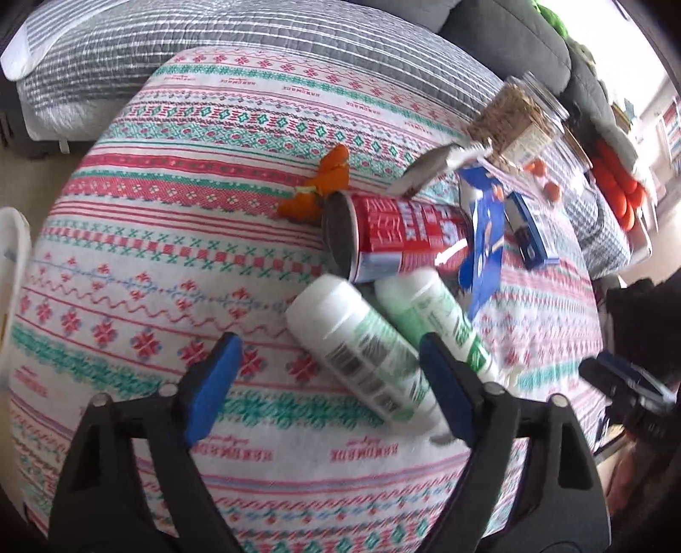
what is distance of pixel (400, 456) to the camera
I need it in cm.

Roughly 11.9 centimetres.

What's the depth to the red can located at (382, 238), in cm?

About 11.7 centimetres from the camera.

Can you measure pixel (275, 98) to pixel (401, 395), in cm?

~26.2 centimetres

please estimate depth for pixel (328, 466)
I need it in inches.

Looks like 4.2 inches.

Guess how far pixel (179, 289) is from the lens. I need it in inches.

Maybe 4.9 inches.

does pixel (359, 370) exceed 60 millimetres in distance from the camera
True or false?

true

